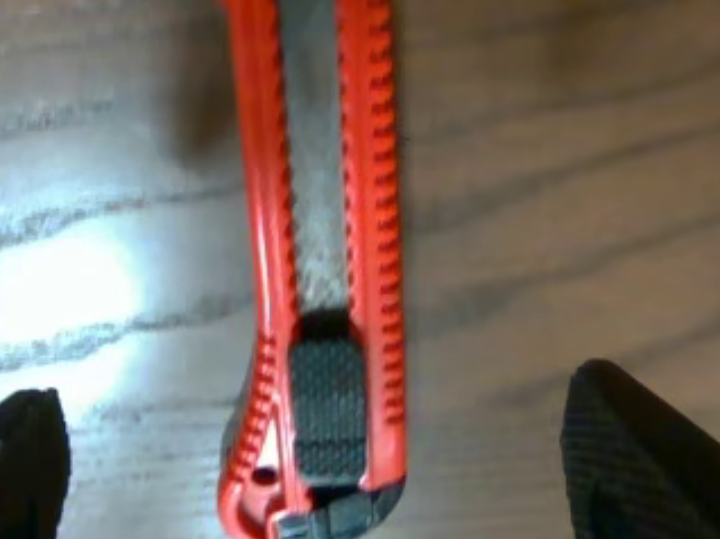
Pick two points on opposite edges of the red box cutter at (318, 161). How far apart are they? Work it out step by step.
True size ≈ 2.4 cm
Edges: (244, 163), (394, 160)
Size in the image = sqrt((394 - 244)^2 + (163 - 160)^2) = 150 px
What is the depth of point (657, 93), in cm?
12.3
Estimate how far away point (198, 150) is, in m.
0.13
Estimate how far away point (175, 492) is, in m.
0.16
